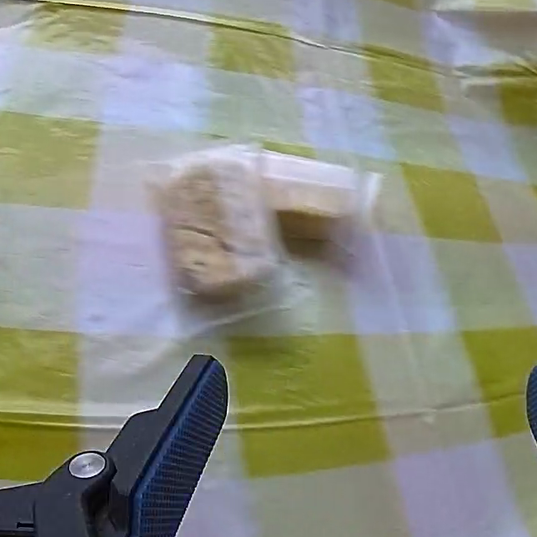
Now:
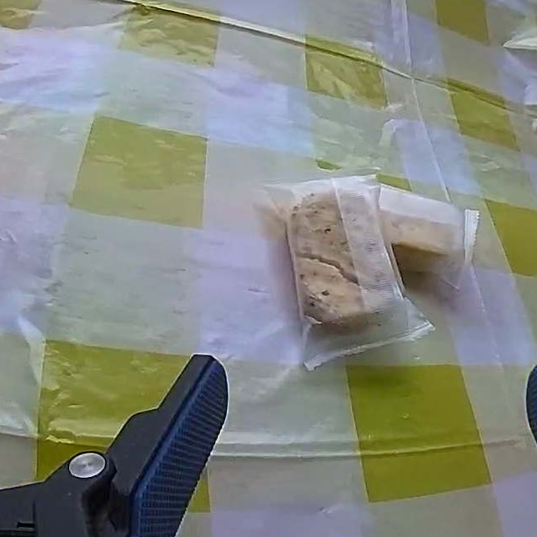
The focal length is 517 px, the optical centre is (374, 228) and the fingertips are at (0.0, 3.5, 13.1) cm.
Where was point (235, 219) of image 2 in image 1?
[123, 198]
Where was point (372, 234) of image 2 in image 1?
[249, 201]
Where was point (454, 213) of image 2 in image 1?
[352, 176]
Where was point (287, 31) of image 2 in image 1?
[195, 12]
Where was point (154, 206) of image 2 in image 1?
[45, 191]
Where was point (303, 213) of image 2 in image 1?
[180, 186]
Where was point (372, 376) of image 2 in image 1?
[256, 347]
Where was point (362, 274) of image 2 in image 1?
[236, 242]
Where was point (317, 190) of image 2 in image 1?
[195, 162]
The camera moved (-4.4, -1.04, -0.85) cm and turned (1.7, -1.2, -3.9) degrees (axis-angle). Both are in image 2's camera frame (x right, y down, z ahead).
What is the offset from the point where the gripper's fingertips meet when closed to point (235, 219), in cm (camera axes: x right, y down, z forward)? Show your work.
Same point in image 1: (123, 198)
Lens distortion: too large to triangulate
Estimated depth: about 21.6 cm
Right of the camera: about -6.0 cm
Down from the camera: about -0.4 cm
Offset = (right, down, depth) - fingertips = (-6.0, -0.4, 21.6) - (0.0, 3.5, 13.1) = (-6.0, -3.9, 8.5) cm
Between the fingers? no
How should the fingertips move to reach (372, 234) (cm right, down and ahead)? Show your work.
Same point in image 1: (249, 201)
Lens distortion: small
Corrected for the turn = (249, 201) rotated by (-1.7, 1.2, 3.9) degrees = (262, 208)
Disparity in x = 262 - 372 = -110 px
Pixels from centre = 262 - 374 = -112 px
Depth = (focal length * move right - pixels from centre * move ahead) / disparity = (517 * (-4.4) - (-112) * (-0.85)) / (-110) = (-2274.8 - 95.2) / (-110) = -2370 / (-110) = 21.5 cm
Right of the camera = (x - centre x) * depth / focal length = (372 - 374) * 21.5 / 517 = -0.1 cm
Down from the camera = (y - centre y) * depth / focal length = (234 - 228) * 21.5 / 517 = 0.2 cm
Offset = (right, down, depth) - fingertips = (-0.1, 0.2, 21.5) - (0.0, 3.5, 13.1) = (-0.1, -3.3, 8.4) cm
Between the fingers? no
